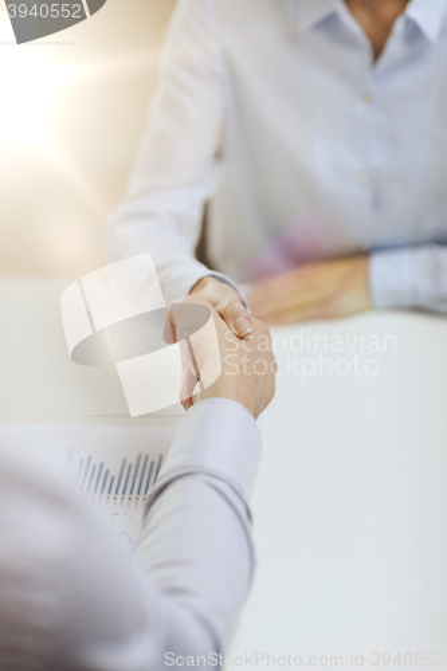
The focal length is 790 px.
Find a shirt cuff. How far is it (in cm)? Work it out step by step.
Pixel: (216, 444)
Edge pixels: (169, 450), (261, 442)
Size in pixels = √((261 − 169)² + (450 − 442)²) = 92 px
Real size ≈ 9.0 cm
Distance = focal length × real size ÷ size in pixels = 790 × 9.0 ÷ 92 = 77.3 cm
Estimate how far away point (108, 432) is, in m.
0.970
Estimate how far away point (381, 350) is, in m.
1.079
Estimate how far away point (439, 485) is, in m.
0.909
